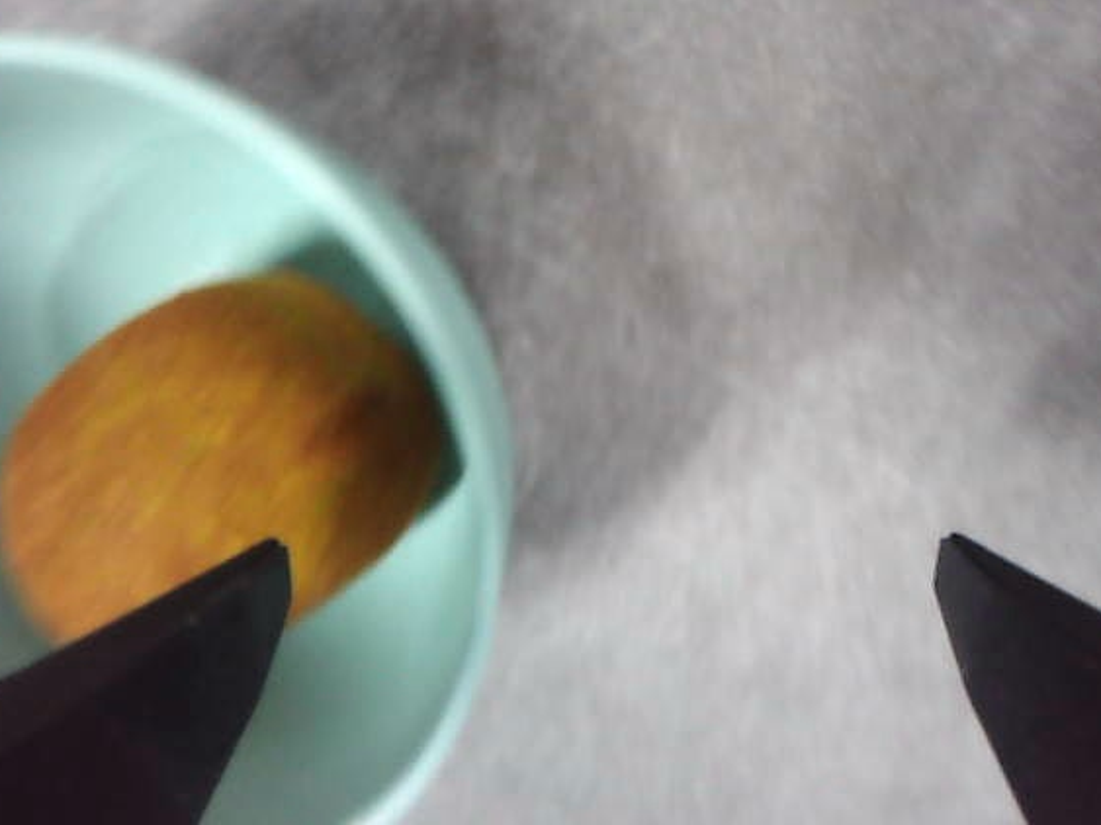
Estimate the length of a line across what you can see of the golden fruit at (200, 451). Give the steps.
Physical size ≈ 5.1 cm
Edge pixels: (116, 331), (312, 611)
Size in pixels = √((312 − 116)² + (611 − 331)²) = 342 px
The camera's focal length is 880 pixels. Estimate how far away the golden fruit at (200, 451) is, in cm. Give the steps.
Depth = focal length × physical size ÷ size in pixels = 880 × 5.1 ÷ 342 = 13.1 cm
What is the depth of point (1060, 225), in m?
0.144
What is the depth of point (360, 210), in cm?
10.5
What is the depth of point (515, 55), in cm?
15.3
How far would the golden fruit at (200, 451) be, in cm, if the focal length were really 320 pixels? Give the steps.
Depth = focal length × physical size ÷ size in pixels = 320 × 5.1 ÷ 342 = 4.8 cm
